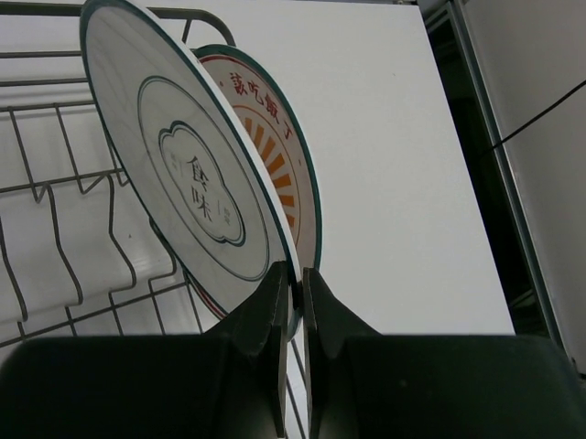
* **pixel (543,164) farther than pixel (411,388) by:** 618 millimetres
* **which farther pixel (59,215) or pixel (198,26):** pixel (198,26)
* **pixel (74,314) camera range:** 295 millimetres
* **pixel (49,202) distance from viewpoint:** 296 millimetres
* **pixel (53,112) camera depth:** 306 millimetres
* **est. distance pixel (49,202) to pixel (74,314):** 95 millimetres
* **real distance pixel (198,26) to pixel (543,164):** 623 millimetres
